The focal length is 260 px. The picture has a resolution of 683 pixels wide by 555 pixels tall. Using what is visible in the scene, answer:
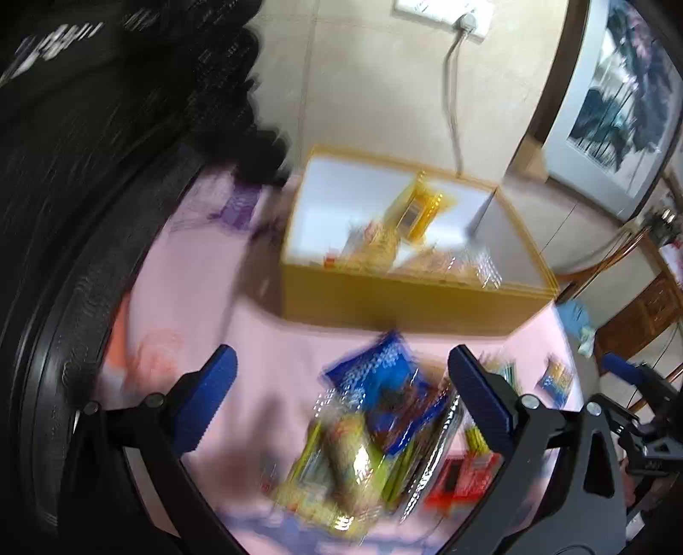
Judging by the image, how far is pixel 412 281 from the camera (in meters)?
0.228

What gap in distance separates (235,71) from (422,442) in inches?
21.59

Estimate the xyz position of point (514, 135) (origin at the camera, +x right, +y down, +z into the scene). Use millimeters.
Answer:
(386, -303, 432)

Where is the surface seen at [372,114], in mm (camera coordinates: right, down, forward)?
(61, -304, 438)

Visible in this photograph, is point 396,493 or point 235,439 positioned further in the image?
point 235,439

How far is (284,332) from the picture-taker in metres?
0.301

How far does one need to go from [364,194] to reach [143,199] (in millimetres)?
348

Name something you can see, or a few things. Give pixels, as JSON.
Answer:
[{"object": "white socket", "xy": [444, 12]}, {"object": "grey cable", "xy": [452, 98]}]

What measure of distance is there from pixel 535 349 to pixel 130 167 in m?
0.675

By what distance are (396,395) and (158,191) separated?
41.0cm

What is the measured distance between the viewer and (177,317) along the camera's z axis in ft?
0.929

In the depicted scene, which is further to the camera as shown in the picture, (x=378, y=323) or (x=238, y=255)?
(x=238, y=255)

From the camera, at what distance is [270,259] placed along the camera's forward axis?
367 millimetres

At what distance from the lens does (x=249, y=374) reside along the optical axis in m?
0.261

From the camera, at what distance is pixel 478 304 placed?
25.5 cm

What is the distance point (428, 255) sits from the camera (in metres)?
0.373

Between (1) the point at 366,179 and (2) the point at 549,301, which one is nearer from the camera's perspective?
(2) the point at 549,301

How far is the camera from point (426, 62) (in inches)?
13.53
